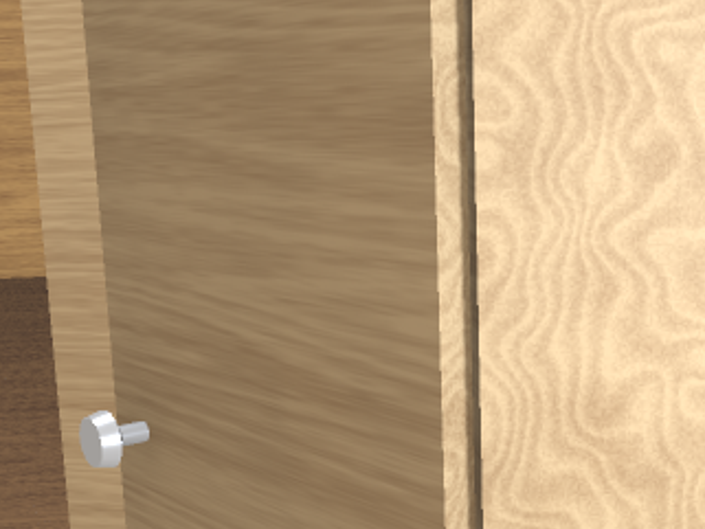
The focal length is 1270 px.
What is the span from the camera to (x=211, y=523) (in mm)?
568

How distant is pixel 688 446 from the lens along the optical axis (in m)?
0.44

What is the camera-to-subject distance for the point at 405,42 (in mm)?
422

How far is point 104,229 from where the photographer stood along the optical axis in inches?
24.34

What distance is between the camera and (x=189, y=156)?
1.783 feet

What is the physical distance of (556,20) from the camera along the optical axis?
41.3 cm
